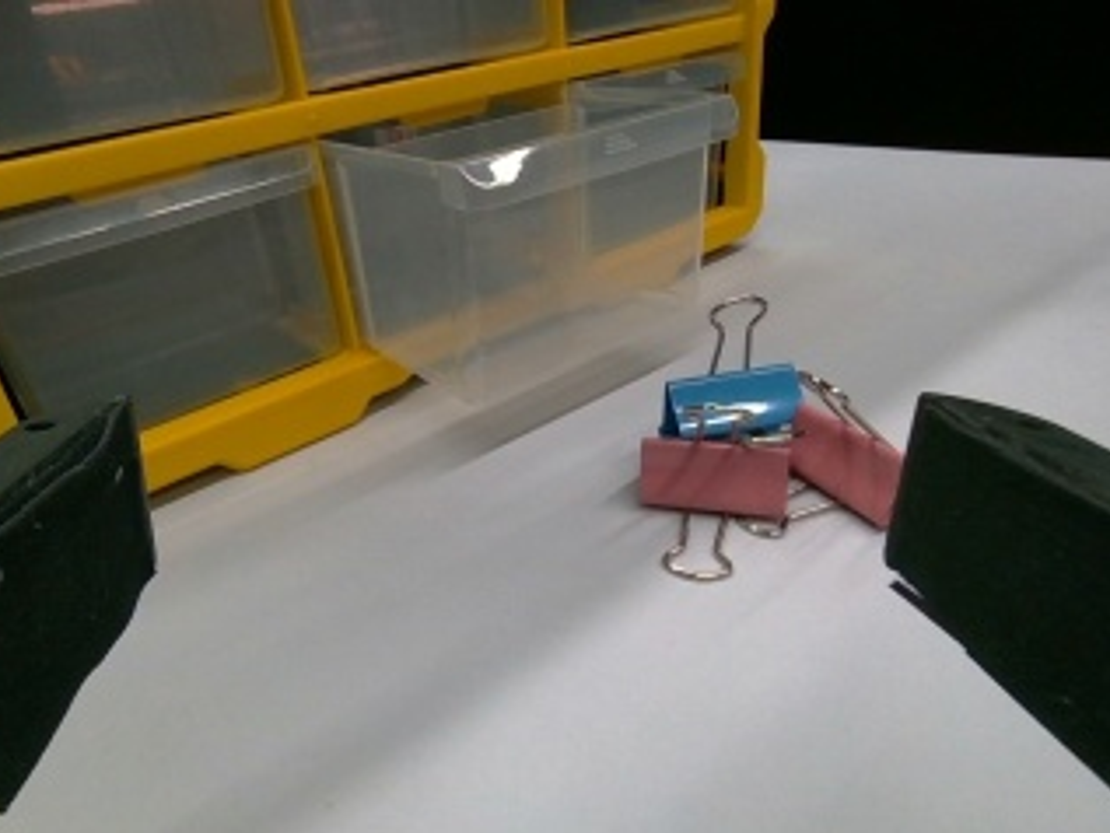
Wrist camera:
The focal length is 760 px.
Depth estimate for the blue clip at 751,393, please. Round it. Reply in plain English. Seen from the camera, the blue clip at 751,393 lies at a depth of 24 centimetres.
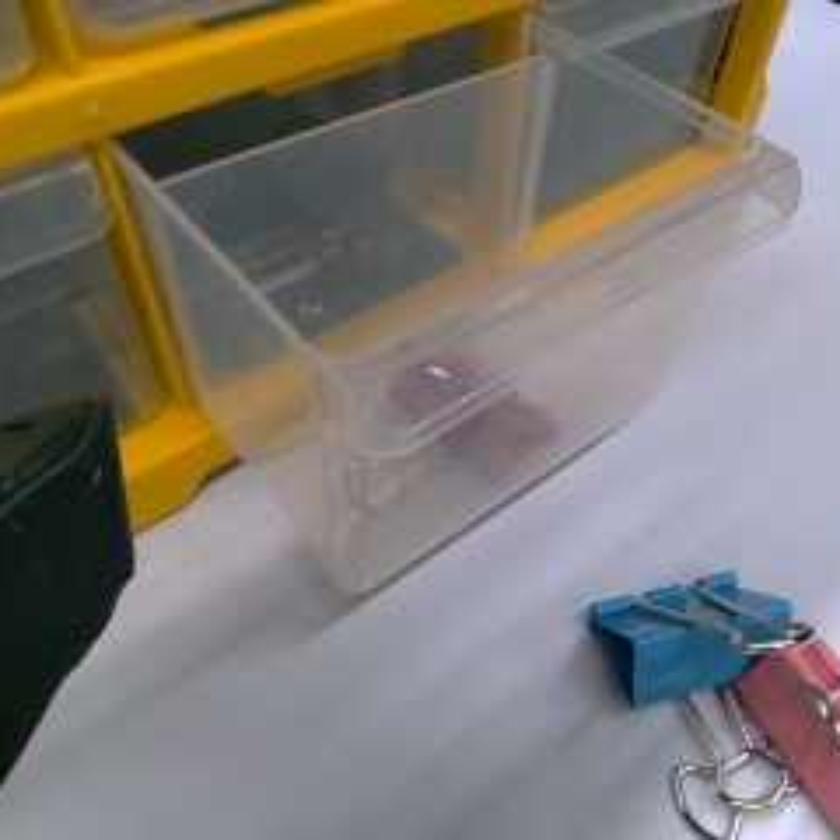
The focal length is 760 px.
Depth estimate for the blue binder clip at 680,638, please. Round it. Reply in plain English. Seen from the camera, the blue binder clip at 680,638 lies at a depth of 18 centimetres.
